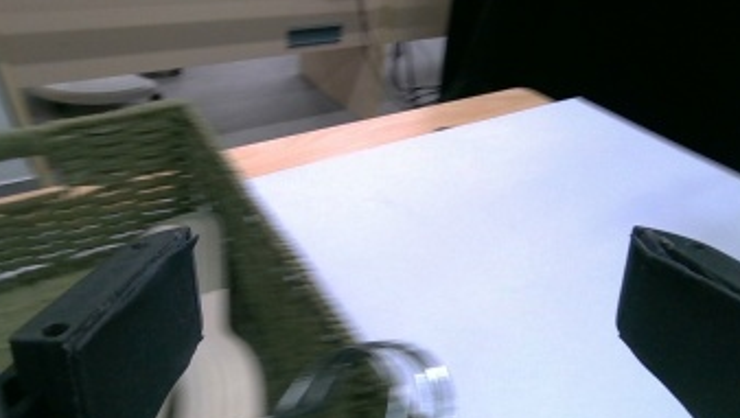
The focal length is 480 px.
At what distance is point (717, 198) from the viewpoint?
555mm

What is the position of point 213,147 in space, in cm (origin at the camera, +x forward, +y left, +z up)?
(29.1, 9.7, 3.8)

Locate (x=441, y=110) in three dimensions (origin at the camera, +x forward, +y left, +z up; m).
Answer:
(0.705, -0.104, 0.145)

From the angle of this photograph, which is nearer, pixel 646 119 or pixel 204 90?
pixel 646 119

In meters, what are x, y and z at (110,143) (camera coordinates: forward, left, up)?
(0.317, 0.176, 0.045)

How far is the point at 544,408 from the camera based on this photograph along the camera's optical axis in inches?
11.99

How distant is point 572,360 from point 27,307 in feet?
1.247

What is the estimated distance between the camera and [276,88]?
2.089 meters

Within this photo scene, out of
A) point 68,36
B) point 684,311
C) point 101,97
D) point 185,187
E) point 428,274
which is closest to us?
point 684,311

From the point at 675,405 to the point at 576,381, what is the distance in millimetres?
65

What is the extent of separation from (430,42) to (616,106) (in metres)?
1.101

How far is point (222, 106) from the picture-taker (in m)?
1.899

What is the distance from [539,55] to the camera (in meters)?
1.477

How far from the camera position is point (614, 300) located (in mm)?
395

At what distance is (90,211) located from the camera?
33.1 centimetres

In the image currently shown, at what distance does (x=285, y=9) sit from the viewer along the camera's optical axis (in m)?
1.494

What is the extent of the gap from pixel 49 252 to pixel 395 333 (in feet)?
0.833

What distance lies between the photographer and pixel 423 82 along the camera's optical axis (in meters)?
2.114

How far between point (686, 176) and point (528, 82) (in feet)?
3.373

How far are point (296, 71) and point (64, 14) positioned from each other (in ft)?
3.932

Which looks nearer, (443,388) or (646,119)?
(443,388)

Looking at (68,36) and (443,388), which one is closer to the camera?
(443,388)

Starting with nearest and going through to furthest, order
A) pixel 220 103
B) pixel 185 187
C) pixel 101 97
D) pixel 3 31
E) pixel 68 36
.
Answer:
pixel 185 187, pixel 3 31, pixel 68 36, pixel 101 97, pixel 220 103
